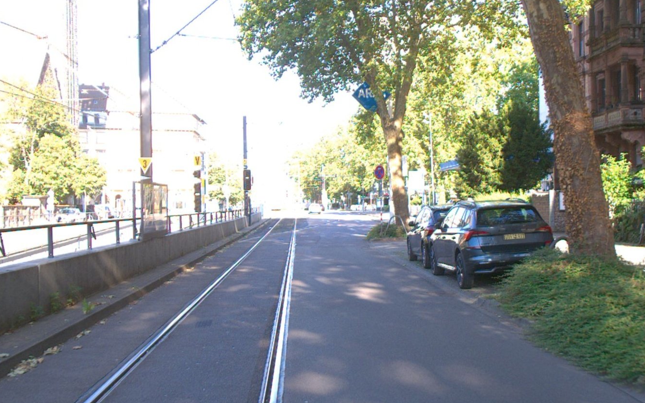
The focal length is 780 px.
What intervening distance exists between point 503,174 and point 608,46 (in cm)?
877

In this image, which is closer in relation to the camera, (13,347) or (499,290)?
(13,347)

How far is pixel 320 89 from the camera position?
117ft

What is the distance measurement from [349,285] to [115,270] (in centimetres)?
423

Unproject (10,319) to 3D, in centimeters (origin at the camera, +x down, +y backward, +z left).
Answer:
(125, -867, 348)

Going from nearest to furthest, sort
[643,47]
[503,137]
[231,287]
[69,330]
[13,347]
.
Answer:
[13,347] < [69,330] < [231,287] < [643,47] < [503,137]

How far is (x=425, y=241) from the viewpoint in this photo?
19.1m

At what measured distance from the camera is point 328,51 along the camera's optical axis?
37658mm

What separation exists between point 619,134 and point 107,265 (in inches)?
1213

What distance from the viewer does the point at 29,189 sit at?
72798 millimetres

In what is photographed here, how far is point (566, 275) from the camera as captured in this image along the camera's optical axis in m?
10.6

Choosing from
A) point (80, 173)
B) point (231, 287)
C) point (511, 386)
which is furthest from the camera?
point (80, 173)

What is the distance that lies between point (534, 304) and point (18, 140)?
71.9 m

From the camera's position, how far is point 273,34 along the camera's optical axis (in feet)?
122

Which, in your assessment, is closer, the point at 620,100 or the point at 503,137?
the point at 620,100

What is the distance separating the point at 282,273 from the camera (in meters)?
16.8

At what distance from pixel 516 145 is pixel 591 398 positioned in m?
38.5

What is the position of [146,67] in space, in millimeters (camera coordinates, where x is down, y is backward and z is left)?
(-2908, -17714, 4012)

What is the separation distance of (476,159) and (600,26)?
375 inches

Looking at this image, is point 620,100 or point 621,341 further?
point 620,100

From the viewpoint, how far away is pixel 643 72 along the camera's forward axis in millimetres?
35977

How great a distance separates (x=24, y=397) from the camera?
612 cm

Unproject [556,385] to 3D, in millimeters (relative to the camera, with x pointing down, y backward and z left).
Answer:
(1458, -6469, -1947)
